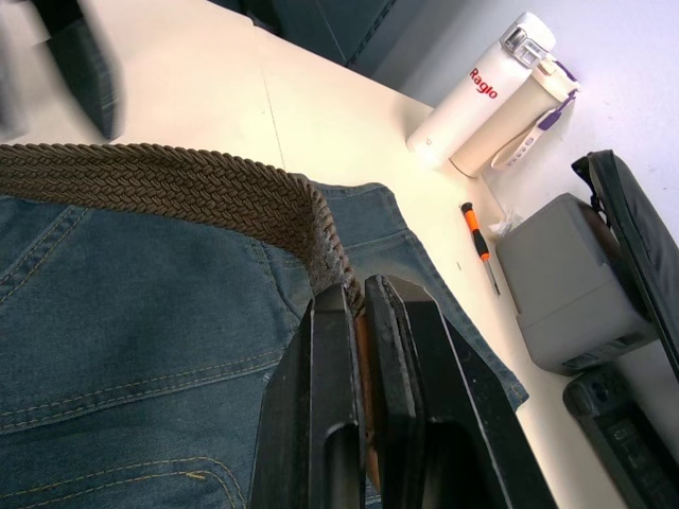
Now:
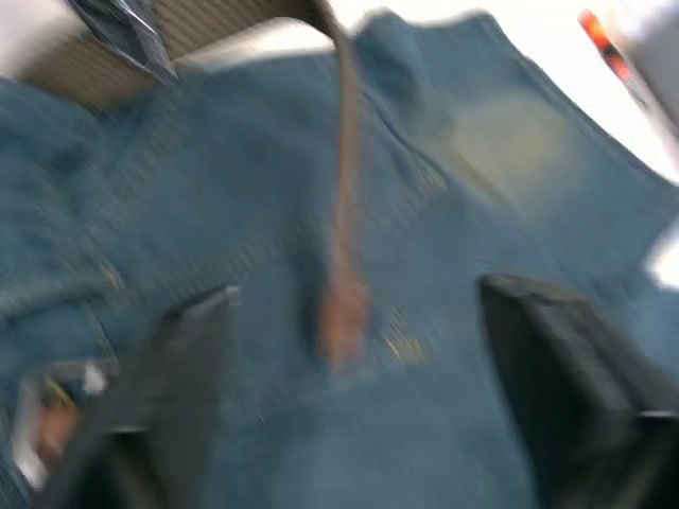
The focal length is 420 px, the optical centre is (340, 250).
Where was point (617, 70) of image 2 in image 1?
[483, 258]
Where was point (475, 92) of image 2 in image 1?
[363, 258]
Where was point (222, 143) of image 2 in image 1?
[109, 269]
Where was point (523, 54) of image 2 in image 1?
[411, 229]
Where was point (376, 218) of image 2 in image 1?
[241, 371]
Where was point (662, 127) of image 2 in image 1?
[509, 314]
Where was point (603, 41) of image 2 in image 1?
[476, 233]
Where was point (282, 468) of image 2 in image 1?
out of view
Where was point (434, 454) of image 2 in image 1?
out of view
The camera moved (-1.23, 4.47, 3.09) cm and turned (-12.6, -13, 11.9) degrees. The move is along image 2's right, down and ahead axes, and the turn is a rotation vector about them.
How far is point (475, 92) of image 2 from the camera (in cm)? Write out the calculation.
Match in image 1: (363, 258)
Lens distortion: small
Corrected for the turn = (363, 258) rotated by (12.6, 13, -11.9) degrees = (454, 148)
Shift in y = 148 - 92 = 56 px
Pixels from centre = 148 - 250 = -102 px
Depth = (focal length · move down - pixels from centre · move ahead) / shift = (420 · 4.47 - (-102) · 3.09) / 56 = (1877.4 - (-315.18)) / 56 = 2192.58 / 56 = 39.2 cm
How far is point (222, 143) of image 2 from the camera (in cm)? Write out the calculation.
Match in image 1: (109, 269)
Lens distortion: small
Corrected for the turn = (109, 269) rotated by (12.6, 13, -11.9) degrees = (219, 213)
Shift in y = 213 - 143 = 70 px
Pixels from centre = 213 - 250 = -37 px
Depth = (focal length · move down - pixels from centre · move ahead) / shift = (420 · 4.47 - (-37) · 3.09) / 70 = (1877.4 - (-114.33)) / 70 = 1991.73 / 70 = 28.5 cm
